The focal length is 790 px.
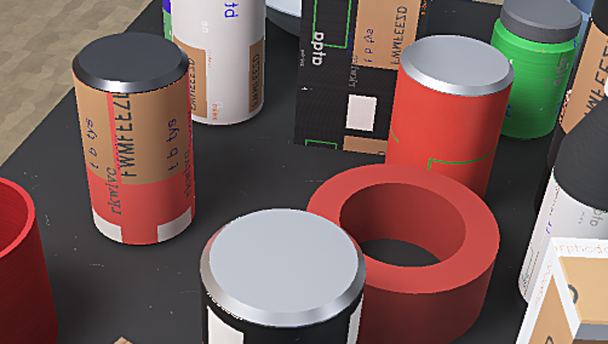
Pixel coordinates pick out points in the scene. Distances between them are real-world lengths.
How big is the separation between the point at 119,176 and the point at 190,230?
7.3 centimetres

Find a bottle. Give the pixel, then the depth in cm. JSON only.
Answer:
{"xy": [603, 168], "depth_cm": 39.3}

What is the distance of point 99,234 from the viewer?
516 mm

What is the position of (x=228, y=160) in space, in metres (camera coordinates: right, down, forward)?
(-0.056, -0.009, 0.587)

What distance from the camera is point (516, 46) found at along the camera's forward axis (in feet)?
1.901

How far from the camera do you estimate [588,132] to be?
0.399 metres

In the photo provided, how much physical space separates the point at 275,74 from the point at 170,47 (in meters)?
0.227

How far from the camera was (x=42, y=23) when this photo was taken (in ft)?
7.593

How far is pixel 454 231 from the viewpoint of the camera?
0.488 meters

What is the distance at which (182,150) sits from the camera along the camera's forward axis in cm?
48.0

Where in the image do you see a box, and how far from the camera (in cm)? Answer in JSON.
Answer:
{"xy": [361, 12], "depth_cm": 53.3}

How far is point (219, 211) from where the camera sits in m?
0.541

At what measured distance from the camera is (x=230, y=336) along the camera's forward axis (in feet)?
1.107

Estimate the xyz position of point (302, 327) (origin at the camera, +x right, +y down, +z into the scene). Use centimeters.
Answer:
(-0.1, 6.4, 32.5)
